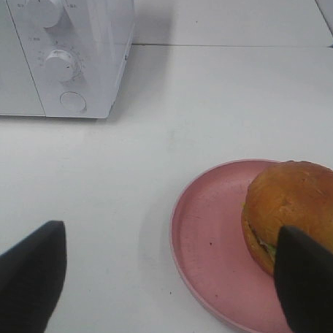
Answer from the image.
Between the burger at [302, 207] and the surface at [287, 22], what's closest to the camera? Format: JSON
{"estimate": "burger at [302, 207]"}
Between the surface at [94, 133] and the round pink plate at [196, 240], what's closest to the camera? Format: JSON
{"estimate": "round pink plate at [196, 240]"}
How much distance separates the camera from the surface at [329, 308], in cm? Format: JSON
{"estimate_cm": 9.0}
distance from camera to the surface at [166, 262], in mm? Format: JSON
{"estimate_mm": 398}
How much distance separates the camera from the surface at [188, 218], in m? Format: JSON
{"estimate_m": 0.426}
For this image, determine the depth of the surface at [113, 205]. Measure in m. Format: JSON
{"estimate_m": 0.450}
